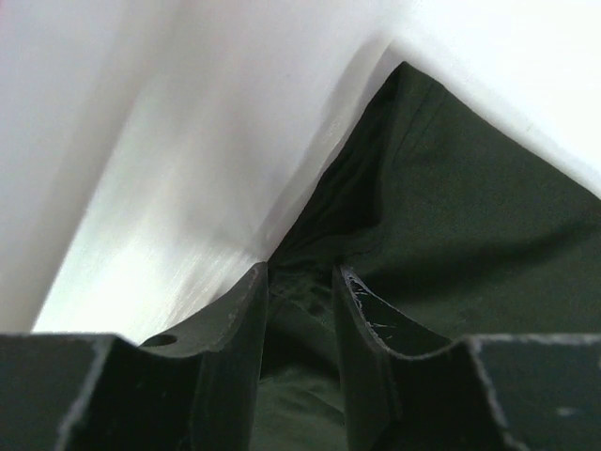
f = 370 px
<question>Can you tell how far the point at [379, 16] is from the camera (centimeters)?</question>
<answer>about 12.2cm</answer>
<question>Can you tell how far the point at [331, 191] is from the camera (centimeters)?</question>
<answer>about 14.2cm</answer>
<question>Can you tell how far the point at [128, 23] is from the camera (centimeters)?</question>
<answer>about 12.3cm</answer>
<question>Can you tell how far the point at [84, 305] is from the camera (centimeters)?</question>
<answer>about 16.7cm</answer>
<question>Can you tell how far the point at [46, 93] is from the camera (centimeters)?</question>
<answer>about 13.2cm</answer>
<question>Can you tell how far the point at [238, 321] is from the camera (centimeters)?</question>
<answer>about 8.7cm</answer>
